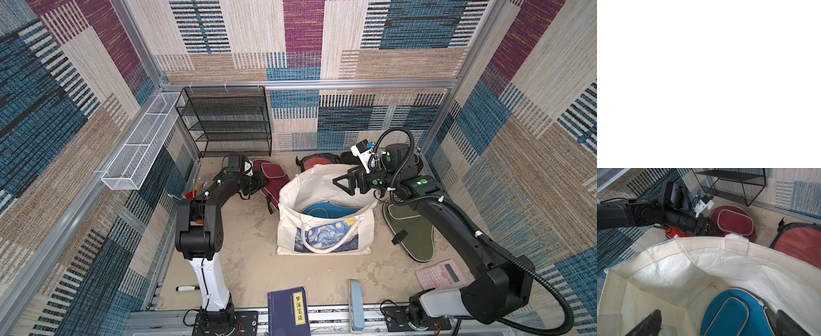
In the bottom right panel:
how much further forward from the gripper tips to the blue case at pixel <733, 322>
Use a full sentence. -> Along where the gripper points, the separation between its tips and the blue case at pixel <733, 322> is 0.142 m.
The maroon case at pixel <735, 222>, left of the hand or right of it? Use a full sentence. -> To center on the maroon case at pixel <735, 222>, the arm must translate right.
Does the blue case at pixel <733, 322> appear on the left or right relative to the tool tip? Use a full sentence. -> In the photo, the blue case at pixel <733, 322> is found to the right of the gripper.
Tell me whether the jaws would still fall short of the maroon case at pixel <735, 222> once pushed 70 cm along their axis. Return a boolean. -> false
